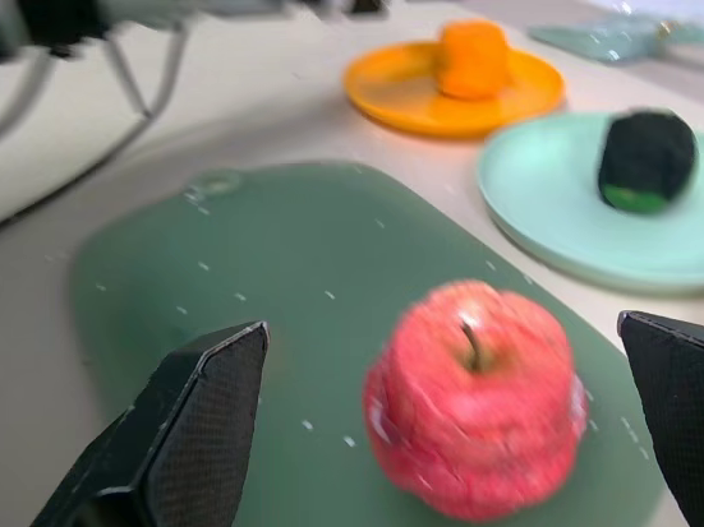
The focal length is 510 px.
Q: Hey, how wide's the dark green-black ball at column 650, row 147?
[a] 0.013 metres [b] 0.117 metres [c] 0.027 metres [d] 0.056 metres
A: [d]
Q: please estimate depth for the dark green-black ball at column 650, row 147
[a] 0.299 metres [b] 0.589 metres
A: [a]
